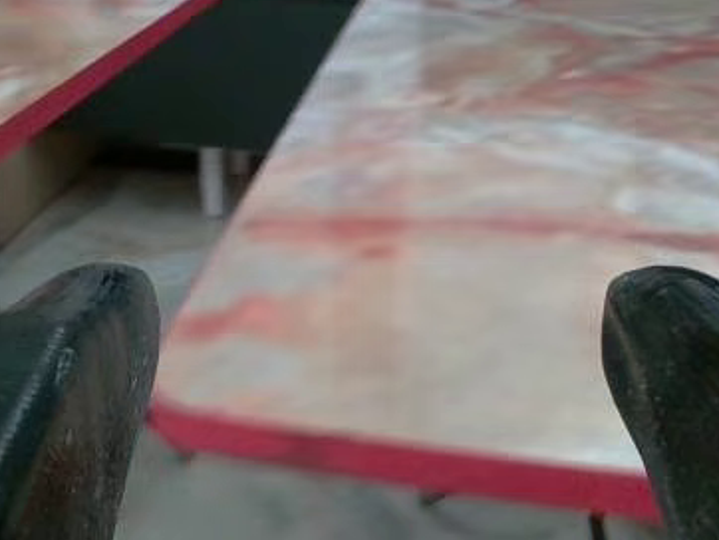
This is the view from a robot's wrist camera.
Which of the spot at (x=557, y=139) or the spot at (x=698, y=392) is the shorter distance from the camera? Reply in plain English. I'd say the spot at (x=698, y=392).
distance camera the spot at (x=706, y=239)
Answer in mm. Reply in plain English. That's 347 mm.
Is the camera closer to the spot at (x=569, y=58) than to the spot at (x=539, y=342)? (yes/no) no
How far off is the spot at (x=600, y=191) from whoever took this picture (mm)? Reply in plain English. Around 384 mm.
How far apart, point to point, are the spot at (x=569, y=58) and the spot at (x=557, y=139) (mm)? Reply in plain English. Around 169 mm, point to point.
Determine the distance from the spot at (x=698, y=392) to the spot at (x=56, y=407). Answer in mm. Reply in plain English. 60 mm or so.
